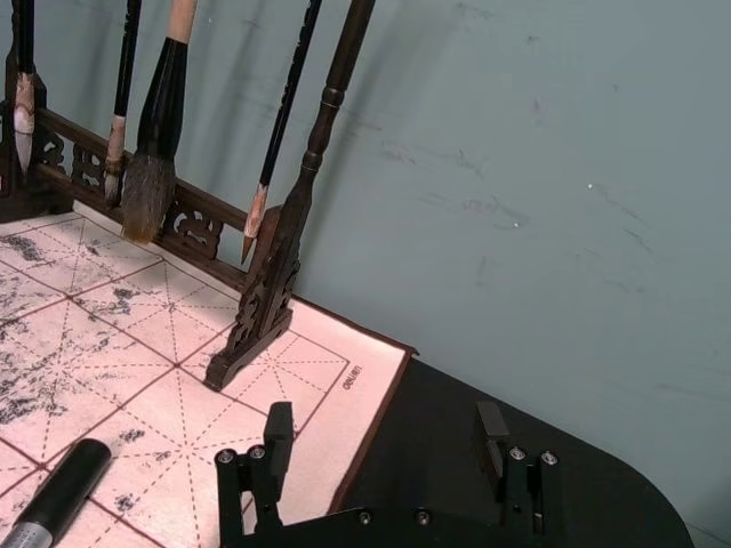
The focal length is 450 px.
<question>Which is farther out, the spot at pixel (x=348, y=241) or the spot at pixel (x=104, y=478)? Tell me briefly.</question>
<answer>The spot at pixel (x=348, y=241) sits farther back.</answer>
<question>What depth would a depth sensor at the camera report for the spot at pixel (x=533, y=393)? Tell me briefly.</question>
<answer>That's 421 millimetres.</answer>
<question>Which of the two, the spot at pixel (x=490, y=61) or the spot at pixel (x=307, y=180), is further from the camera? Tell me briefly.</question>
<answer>The farther one is the spot at pixel (x=490, y=61).</answer>
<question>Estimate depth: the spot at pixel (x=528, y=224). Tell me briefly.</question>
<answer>Roughly 372 millimetres.</answer>
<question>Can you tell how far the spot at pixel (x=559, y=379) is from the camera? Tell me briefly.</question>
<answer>409 millimetres.</answer>
